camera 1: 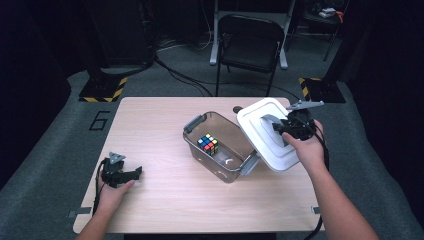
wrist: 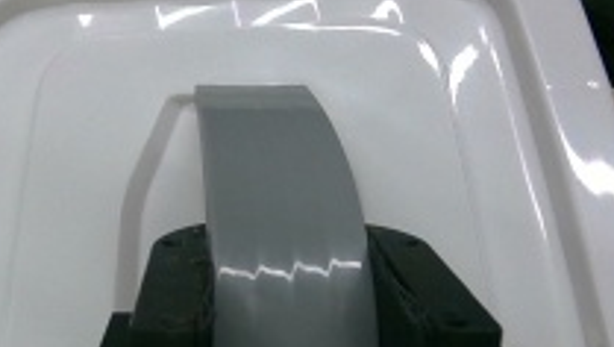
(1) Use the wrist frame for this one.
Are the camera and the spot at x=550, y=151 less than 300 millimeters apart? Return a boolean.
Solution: True
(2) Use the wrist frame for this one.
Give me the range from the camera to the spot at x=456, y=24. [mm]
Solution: 210 millimeters
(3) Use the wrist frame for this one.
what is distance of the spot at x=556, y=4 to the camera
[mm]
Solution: 206 millimeters
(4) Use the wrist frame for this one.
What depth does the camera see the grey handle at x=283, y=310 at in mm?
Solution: 86 millimeters
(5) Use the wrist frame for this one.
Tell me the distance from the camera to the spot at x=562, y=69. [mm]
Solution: 194 millimeters
